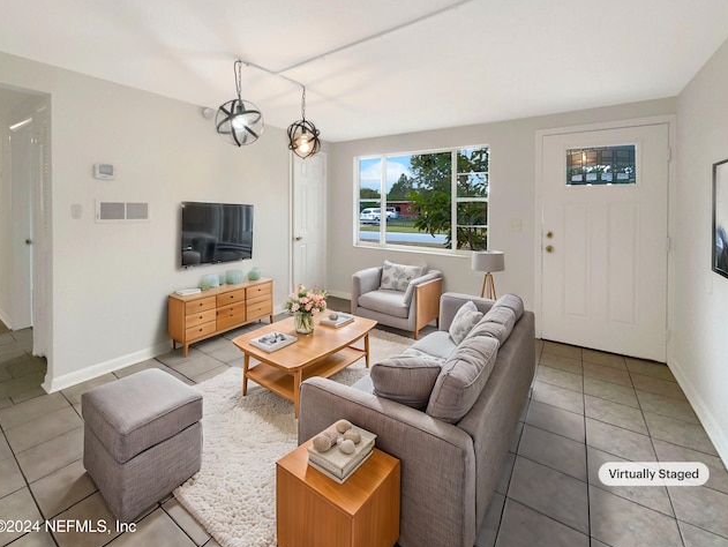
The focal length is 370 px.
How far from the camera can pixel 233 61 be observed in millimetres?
2760

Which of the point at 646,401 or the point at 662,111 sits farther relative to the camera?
the point at 662,111

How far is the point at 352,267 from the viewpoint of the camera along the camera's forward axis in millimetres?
5941

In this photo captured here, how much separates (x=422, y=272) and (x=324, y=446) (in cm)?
356

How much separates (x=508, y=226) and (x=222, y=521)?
3.98 m

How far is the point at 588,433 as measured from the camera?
2479mm

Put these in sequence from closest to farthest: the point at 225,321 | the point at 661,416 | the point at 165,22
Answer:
the point at 165,22 → the point at 661,416 → the point at 225,321

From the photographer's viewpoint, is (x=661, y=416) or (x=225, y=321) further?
(x=225, y=321)

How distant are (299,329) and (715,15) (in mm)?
3356

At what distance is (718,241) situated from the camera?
7.75ft

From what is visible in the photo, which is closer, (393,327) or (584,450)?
(584,450)

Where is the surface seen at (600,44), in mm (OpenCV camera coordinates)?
(1575, -1525, 2462)

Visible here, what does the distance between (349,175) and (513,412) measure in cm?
451

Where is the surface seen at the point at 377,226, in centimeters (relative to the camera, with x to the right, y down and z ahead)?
(21, -73, 575)

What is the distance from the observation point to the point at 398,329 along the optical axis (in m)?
4.61

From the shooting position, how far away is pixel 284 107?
13.1ft

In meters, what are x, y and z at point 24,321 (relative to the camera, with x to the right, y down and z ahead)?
(-3.98, 0.56, 4.29)

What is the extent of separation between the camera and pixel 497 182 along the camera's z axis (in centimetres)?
443

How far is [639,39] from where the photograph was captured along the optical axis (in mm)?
2401

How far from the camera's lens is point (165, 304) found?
3.81 meters

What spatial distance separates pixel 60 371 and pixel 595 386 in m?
4.50

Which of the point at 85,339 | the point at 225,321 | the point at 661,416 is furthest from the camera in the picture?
the point at 225,321

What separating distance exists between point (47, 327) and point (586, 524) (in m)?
4.05
